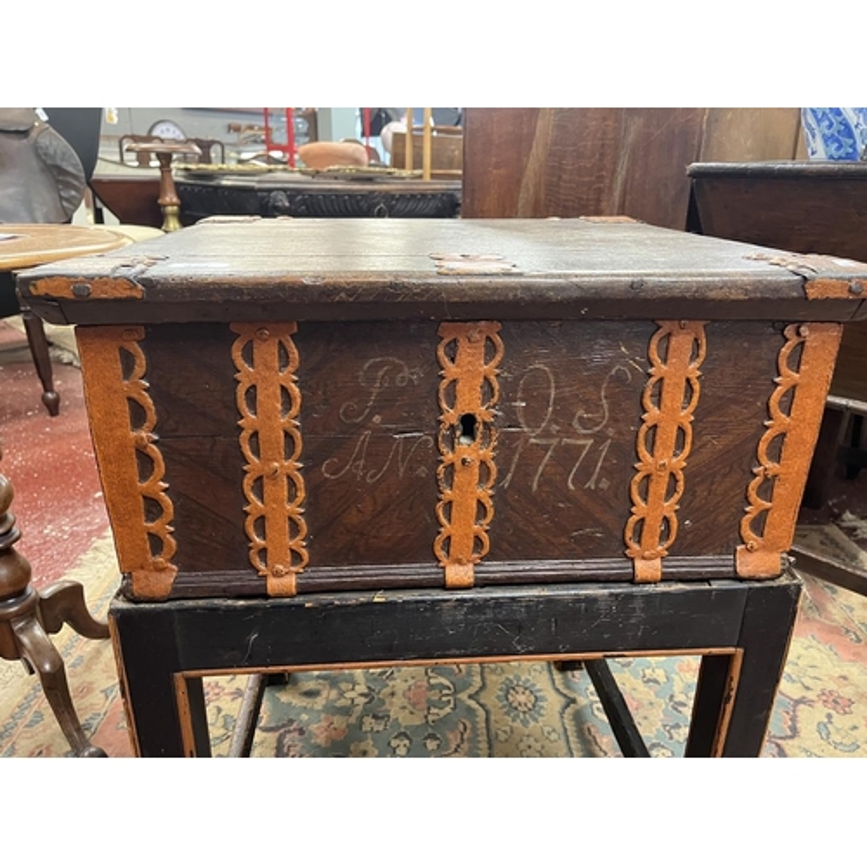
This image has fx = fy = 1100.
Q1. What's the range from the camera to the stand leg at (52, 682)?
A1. 1140 millimeters from the camera.

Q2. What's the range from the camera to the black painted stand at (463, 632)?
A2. 917 millimeters from the camera.

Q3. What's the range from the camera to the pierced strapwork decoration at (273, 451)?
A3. 866 millimeters from the camera.

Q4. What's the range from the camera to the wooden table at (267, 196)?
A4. 2429 millimeters from the camera.

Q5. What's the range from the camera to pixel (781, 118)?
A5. 1770 millimeters from the camera.

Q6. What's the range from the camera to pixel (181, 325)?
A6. 825 millimeters from the camera.

